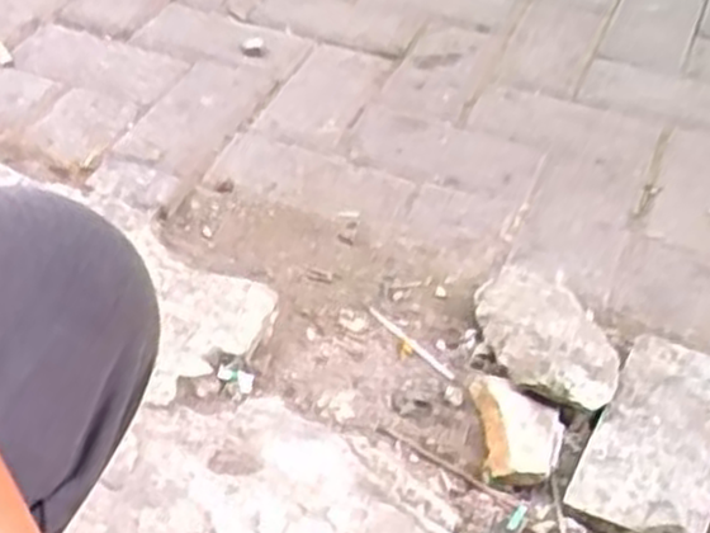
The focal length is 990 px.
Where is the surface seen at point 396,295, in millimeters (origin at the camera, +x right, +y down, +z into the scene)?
(37, 25, 882)

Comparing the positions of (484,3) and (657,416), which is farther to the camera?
(484,3)

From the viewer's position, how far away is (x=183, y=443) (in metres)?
0.70

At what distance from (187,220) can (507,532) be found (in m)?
0.41

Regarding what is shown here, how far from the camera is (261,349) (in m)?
0.81

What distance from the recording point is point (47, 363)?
0.37 m

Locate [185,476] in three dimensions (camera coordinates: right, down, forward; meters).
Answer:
(-0.117, 0.145, 0.678)

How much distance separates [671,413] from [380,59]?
1.790 ft

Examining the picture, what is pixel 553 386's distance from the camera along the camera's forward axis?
30.23 inches

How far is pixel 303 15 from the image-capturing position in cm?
119.7

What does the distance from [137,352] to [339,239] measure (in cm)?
52.7

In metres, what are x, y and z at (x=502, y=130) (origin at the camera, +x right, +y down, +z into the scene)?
(0.154, -0.142, 1.036)

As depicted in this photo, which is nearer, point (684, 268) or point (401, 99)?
point (684, 268)

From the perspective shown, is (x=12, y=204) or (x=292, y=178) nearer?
(x=12, y=204)

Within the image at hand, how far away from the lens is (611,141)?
3.413 feet

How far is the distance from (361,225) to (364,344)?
138mm

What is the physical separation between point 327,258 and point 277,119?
0.658 feet

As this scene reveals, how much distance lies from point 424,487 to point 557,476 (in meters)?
0.10

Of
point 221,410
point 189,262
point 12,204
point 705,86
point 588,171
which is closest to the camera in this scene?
point 12,204

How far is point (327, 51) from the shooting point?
3.706 feet

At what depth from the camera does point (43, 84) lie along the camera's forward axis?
1055 mm

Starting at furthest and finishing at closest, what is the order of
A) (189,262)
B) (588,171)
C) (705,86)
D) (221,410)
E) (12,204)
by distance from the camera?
(705,86), (588,171), (189,262), (221,410), (12,204)

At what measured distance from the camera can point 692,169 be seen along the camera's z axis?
1.01 metres
